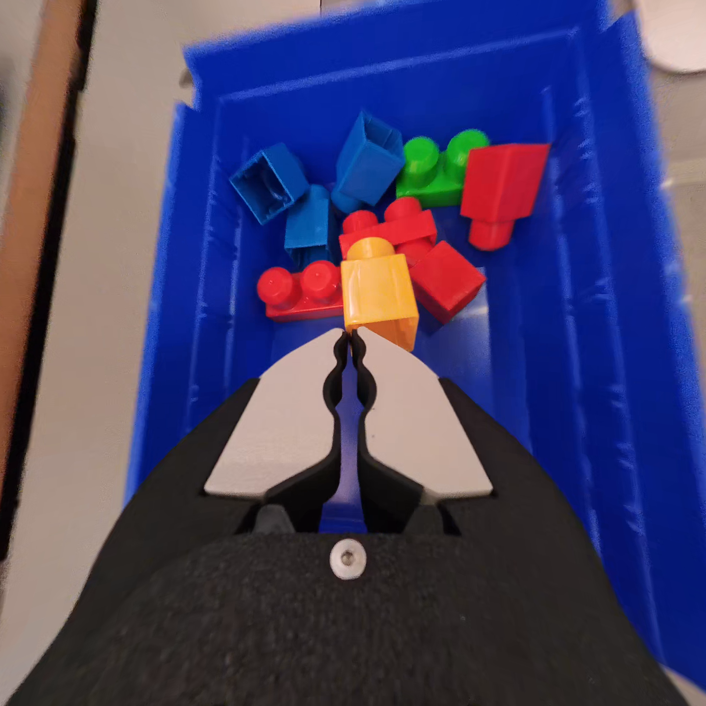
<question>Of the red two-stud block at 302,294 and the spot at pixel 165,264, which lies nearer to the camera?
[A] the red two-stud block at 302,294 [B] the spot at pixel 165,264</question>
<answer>[B] the spot at pixel 165,264</answer>
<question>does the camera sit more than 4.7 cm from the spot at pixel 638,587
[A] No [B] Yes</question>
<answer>[B] Yes</answer>
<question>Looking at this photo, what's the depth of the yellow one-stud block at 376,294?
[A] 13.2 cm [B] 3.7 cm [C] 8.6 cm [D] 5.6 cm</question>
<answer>[A] 13.2 cm</answer>
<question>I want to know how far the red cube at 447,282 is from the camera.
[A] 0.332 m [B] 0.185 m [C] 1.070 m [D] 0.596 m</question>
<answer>[B] 0.185 m</answer>
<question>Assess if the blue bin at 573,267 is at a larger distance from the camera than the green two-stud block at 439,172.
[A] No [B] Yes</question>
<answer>[A] No</answer>
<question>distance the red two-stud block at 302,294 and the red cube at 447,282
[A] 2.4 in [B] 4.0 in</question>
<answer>[B] 4.0 in</answer>
